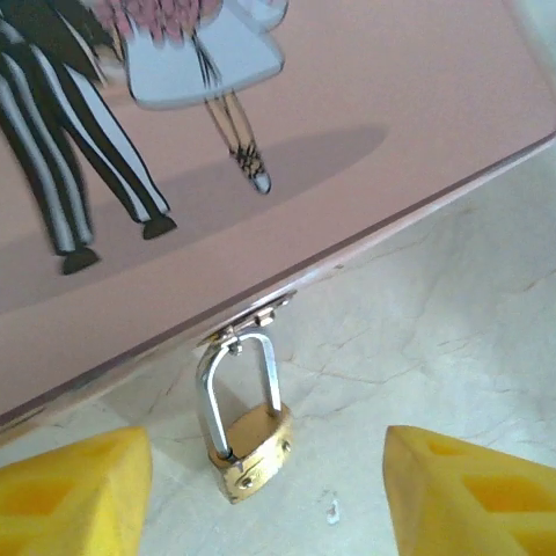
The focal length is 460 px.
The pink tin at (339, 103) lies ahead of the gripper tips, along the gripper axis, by 4.3 centimetres.
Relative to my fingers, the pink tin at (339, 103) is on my right.
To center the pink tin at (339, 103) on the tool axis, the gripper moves 1.7 centimetres right and 6.3 centimetres up.
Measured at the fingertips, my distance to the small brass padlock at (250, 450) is 6.3 centimetres.
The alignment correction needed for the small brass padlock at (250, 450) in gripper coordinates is 0.5 centimetres left and 4.5 centimetres down.
